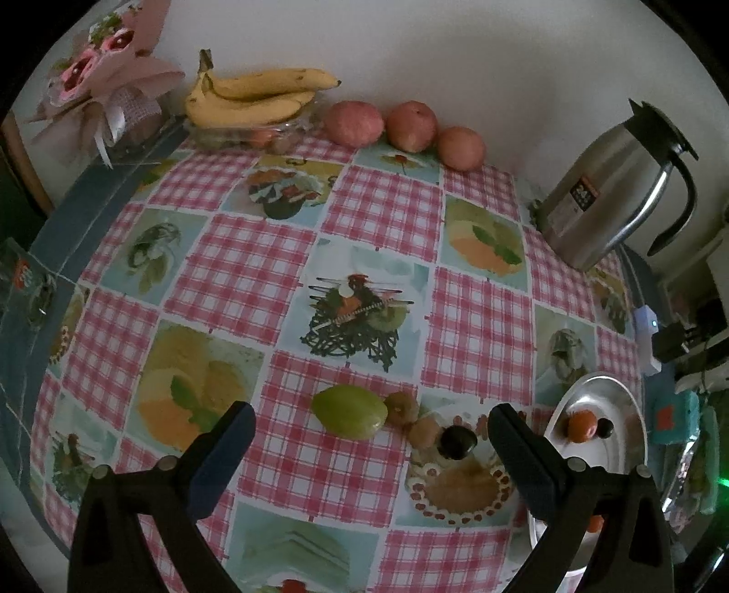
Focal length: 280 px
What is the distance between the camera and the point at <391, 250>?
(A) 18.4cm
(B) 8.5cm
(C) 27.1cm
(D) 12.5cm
C
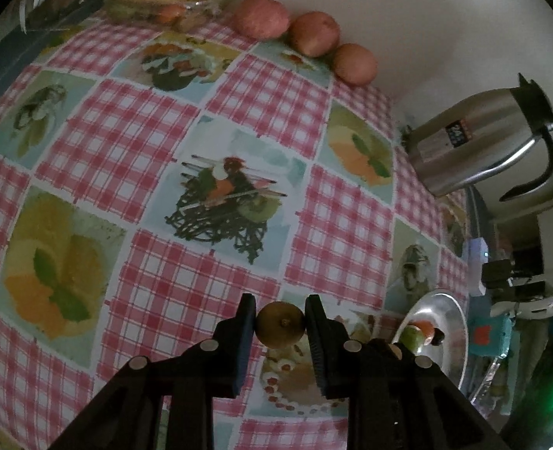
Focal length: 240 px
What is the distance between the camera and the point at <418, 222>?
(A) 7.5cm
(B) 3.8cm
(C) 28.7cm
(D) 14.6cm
C
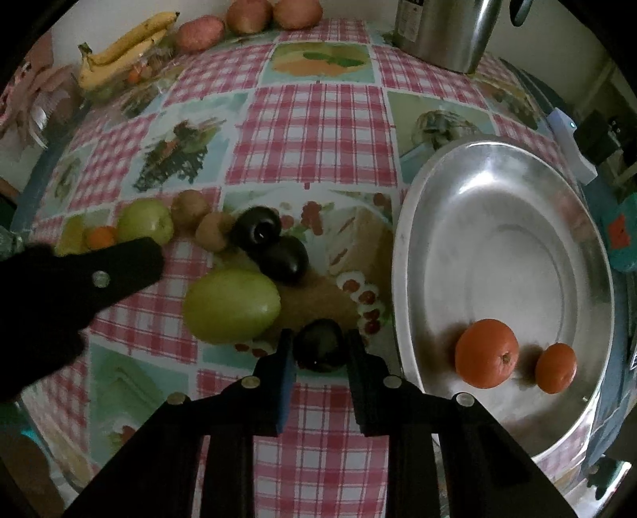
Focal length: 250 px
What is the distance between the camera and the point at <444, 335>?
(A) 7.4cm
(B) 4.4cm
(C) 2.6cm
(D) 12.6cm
D
